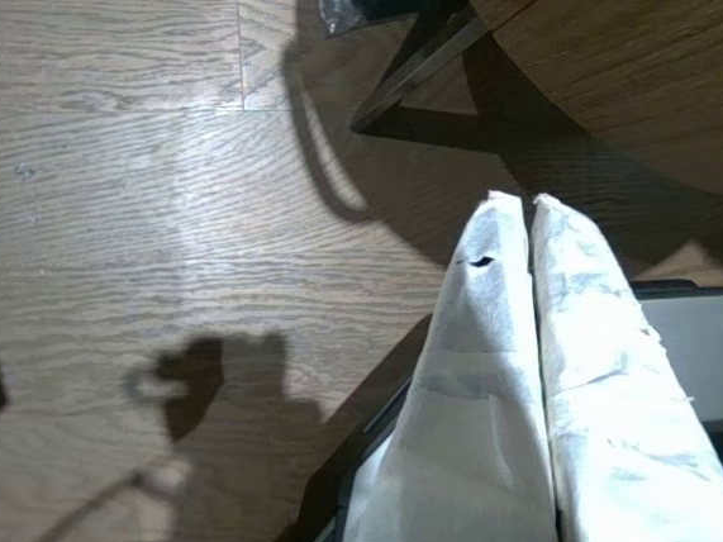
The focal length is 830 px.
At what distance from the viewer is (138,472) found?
75.1 cm

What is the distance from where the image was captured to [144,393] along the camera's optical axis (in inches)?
29.63

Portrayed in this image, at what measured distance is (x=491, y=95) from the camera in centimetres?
81.3

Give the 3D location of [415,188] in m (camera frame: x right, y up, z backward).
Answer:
(0.055, 0.080, -0.798)

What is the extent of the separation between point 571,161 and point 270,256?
31.9cm

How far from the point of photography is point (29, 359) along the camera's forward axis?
2.417 ft

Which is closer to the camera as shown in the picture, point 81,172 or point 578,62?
point 578,62

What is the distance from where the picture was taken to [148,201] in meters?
0.753

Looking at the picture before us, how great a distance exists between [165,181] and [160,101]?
7.1cm

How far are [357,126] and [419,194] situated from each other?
89 millimetres

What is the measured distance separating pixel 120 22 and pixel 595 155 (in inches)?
18.51

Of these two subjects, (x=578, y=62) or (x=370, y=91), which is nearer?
(x=578, y=62)

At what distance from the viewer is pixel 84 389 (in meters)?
0.744

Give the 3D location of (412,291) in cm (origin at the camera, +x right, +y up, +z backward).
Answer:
(5.1, -2.0, -79.8)

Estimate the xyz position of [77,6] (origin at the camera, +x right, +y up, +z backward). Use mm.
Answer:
(-243, 229, -739)

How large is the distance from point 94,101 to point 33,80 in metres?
0.051

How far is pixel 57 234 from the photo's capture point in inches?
29.11

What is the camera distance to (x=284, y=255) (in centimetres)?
77.5

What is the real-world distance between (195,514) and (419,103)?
0.435m

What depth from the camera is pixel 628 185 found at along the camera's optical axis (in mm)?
838
